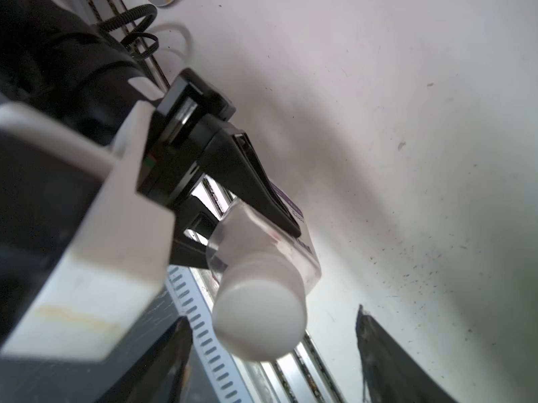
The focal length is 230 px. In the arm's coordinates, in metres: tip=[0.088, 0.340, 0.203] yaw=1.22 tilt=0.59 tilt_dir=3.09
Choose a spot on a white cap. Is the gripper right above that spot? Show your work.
White cap: at (260, 303)
Where the gripper would land: (276, 327)
Error right in the picture ~ -0.004 m
Error up in the picture ~ 0.012 m
Picture right, in the arm's axes = (cos(yaw), sin(yaw)) = (cos(1.22), sin(1.22)) = (0.344, 0.939)
Picture up, in the arm's axes = (-sin(yaw), cos(yaw)) = (-0.939, 0.344)
Move = error right * picture right + error up * picture up = -0.004 * (0.344, 0.939) + 0.012 * (-0.939, 0.344) = (-0.013, 0.000) m
Target = tip + move = (0.088, 0.340) + (-0.013, 0.000) = (0.075, 0.340) m
Length of the move = sqrt((-0.013)**2 + 0.000**2) = 0.013 m
Lined up (within 0.02 m)? 0.013 < 0.02, so yes
